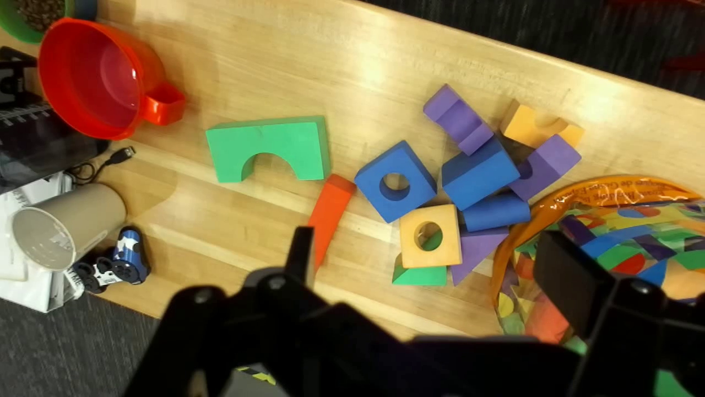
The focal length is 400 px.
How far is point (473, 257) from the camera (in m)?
0.514
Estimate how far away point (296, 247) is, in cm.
14.0
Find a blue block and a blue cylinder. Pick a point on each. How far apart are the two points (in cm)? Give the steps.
Blue block: at (480, 168), depth ~ 43.6 cm
Blue cylinder: at (495, 212), depth ~ 48.8 cm
Gap in the image plane ~ 6.1 cm
Depth gap = 48.8 - 43.6 = 5.2 cm
Distance = sqrt(gap in the image plane**2 + depth gap**2) = sqrt(6.1**2 + 5.2**2) = 8.0 cm
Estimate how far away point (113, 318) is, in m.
2.255
